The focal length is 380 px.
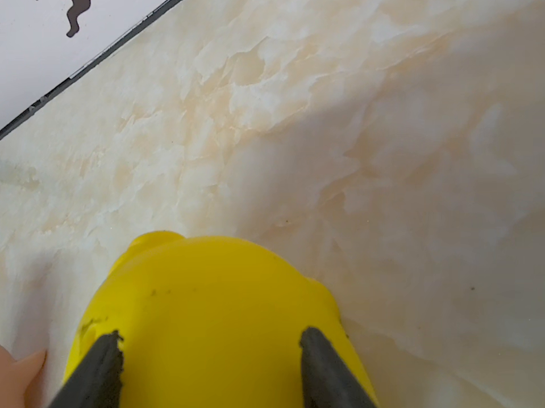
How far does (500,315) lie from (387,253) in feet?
0.131

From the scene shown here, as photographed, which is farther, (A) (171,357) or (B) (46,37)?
(B) (46,37)

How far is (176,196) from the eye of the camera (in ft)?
0.849

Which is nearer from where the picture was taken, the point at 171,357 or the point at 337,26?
the point at 171,357

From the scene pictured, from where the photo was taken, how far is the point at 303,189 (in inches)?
7.94

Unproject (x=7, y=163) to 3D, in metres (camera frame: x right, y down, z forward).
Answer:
(-0.379, -0.051, 0.491)

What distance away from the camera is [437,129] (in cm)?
16.9

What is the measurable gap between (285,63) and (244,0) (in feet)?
0.245

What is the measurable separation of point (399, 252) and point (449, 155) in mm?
41

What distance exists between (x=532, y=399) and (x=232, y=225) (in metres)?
0.138

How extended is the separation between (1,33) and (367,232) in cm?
47.4

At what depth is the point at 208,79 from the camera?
0.877 ft

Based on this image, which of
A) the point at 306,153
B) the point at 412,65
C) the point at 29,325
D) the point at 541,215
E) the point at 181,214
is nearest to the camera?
the point at 541,215

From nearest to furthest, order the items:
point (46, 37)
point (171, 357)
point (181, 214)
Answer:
point (171, 357)
point (181, 214)
point (46, 37)

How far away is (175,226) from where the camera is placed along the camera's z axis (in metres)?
0.253

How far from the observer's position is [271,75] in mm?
232

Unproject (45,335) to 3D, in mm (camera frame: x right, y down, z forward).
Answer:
(-195, 104, 319)

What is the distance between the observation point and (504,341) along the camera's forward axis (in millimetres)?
146

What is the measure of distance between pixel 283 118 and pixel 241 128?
3.1 cm

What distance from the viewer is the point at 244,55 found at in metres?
0.249

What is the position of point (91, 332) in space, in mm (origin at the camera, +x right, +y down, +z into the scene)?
(-49, 32, 102)

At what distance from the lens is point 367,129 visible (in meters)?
0.188

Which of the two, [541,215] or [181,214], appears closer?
[541,215]
